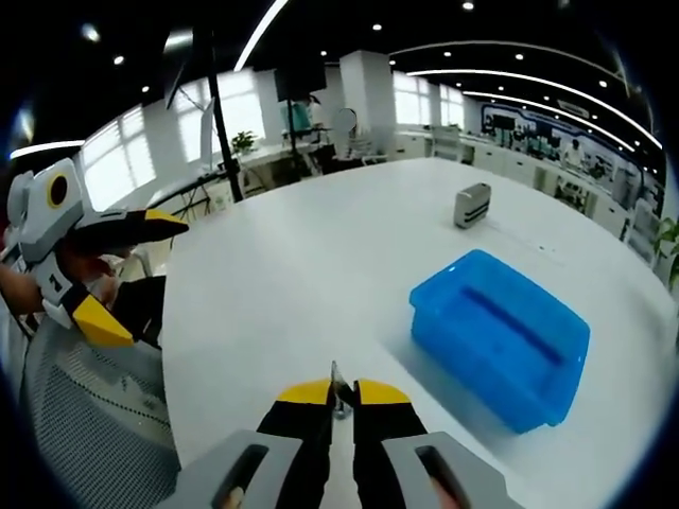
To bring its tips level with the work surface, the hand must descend 5.5 centimeters.
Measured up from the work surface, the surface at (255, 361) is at 0.0 centimeters.
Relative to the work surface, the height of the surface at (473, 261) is 4.5 centimeters.
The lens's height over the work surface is 18.1 centimeters.
